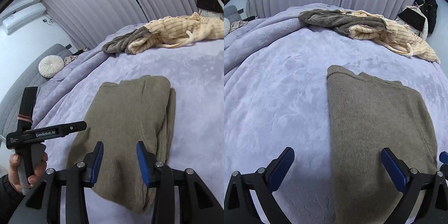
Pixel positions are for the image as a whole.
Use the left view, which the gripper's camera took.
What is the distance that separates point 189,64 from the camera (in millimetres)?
205

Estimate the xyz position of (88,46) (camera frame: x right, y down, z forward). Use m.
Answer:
(-0.487, -1.300, 1.781)

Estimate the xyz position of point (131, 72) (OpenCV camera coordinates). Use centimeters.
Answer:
(6.2, -12.8, 32.1)

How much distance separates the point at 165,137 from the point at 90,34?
2.021 meters

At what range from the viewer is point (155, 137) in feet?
0.479

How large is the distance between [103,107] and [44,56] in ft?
5.007

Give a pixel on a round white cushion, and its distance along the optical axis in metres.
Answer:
[51,66], 1.106 metres

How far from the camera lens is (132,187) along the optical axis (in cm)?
12.0

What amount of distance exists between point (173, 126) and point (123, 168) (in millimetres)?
109

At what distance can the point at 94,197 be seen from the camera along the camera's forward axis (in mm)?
153

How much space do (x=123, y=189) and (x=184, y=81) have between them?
0.250 meters

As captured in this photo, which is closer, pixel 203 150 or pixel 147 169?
pixel 147 169

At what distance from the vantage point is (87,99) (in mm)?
391

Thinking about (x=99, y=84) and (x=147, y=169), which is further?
(x=99, y=84)

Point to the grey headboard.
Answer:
[19, 96]

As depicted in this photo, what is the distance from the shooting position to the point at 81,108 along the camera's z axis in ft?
1.266

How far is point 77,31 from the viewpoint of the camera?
1.525 meters

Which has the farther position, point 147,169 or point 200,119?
point 200,119

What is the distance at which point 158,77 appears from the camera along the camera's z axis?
20.0 centimetres
